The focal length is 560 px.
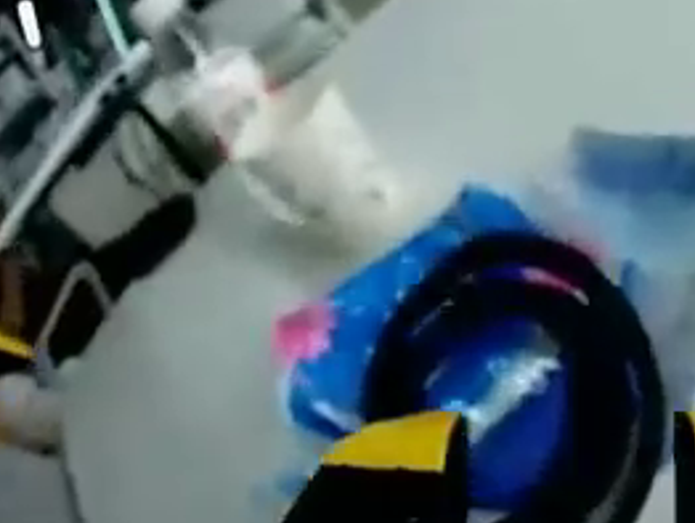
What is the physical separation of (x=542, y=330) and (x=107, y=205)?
178.2 centimetres

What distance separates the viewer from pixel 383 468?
0.089 m

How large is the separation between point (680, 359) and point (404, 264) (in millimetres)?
129

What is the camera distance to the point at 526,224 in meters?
0.185

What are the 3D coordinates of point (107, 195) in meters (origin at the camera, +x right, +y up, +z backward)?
(-0.796, 0.171, -1.710)

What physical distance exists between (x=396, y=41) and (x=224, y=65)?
24.8cm

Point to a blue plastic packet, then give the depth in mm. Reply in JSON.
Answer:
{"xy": [645, 205], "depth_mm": 178}

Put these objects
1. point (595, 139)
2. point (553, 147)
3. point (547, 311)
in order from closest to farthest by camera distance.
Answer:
point (547, 311)
point (595, 139)
point (553, 147)

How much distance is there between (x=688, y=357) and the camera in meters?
0.138

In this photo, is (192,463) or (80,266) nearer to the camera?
(192,463)

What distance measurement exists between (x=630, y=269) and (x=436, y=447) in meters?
0.116

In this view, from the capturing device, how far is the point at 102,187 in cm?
169.5

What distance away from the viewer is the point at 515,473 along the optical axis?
0.156 metres

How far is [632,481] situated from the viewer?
0.122 meters

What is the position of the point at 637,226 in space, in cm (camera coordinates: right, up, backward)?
(10.1, 1.1, -17.9)

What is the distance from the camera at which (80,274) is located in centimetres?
149.4

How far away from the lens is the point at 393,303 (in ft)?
0.769

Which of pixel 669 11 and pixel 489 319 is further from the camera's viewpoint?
pixel 669 11
